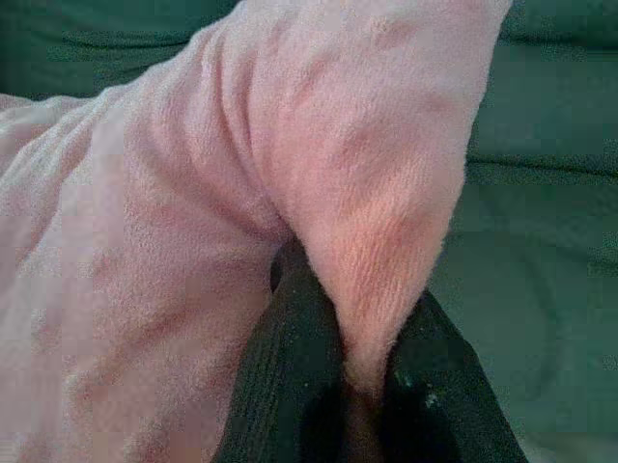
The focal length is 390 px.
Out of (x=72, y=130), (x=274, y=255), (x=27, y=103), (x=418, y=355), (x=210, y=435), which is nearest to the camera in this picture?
(x=418, y=355)

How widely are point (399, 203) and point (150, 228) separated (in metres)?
0.06

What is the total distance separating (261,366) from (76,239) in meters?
0.07

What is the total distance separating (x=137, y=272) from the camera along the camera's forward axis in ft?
0.30

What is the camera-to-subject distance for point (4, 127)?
0.15 metres

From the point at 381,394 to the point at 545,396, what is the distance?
0.50 metres

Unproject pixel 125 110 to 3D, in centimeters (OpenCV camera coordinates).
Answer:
(-5.5, -3.6, 11.5)

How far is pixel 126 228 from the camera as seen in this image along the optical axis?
0.10 m

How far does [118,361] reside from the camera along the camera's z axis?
0.09 meters

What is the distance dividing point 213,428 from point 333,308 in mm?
39

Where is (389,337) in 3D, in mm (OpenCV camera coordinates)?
(13, 17, 63)

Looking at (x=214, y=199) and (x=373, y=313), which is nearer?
(x=373, y=313)

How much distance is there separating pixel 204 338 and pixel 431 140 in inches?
2.52

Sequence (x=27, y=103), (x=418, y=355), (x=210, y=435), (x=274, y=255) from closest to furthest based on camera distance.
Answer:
(x=418, y=355) → (x=210, y=435) → (x=274, y=255) → (x=27, y=103)

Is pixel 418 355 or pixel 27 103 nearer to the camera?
pixel 418 355

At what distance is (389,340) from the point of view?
0.06 m

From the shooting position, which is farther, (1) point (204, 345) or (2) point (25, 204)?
(2) point (25, 204)

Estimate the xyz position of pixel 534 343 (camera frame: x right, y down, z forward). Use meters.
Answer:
(0.280, 0.142, 0.494)

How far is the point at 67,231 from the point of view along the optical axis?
0.10 metres

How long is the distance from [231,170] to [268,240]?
2.0 centimetres

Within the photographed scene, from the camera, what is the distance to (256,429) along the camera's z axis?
5.4 cm

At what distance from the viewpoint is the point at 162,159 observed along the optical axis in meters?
0.10

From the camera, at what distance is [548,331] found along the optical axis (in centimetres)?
51.1
